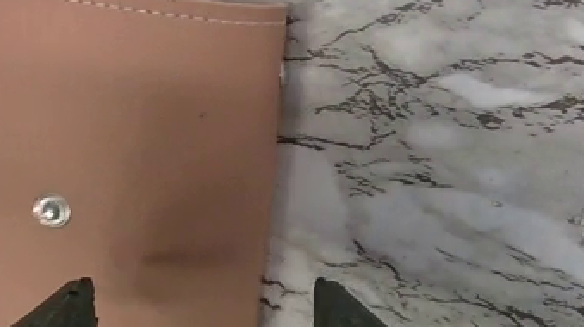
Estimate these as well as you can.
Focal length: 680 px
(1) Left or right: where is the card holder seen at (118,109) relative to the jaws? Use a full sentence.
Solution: In this image, the card holder seen at (118,109) sits on the gripper's left.
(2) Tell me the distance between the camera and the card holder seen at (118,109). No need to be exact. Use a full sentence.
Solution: Measured from the camera, the card holder seen at (118,109) is 15 cm away.
